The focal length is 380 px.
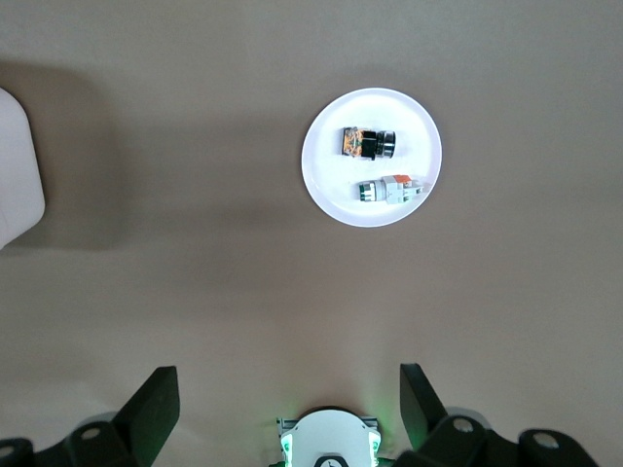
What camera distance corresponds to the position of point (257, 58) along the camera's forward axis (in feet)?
1.515

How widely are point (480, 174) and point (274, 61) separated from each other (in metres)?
0.312

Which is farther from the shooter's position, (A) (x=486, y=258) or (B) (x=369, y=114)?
(A) (x=486, y=258)

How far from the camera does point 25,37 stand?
1.487 feet

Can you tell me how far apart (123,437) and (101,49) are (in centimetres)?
49.5

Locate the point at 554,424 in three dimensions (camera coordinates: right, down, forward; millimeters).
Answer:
(452, 357, 701)

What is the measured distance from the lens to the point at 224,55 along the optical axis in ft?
1.511

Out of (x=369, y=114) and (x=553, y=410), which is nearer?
(x=369, y=114)

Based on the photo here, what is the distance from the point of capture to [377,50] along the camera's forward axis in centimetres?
45.7

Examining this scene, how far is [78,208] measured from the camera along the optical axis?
21.22 inches

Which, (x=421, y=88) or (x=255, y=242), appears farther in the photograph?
(x=255, y=242)

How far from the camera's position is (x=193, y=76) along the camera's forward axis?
18.49 inches

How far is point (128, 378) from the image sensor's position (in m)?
0.665

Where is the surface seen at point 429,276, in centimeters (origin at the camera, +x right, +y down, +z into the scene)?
(17.9, 6.5, 58.0)

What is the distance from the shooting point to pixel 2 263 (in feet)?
1.884

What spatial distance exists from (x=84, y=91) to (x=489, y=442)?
562 mm

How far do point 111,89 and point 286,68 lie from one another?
0.740 feet

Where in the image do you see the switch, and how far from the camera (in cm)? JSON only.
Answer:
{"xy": [367, 142], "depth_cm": 46.6}
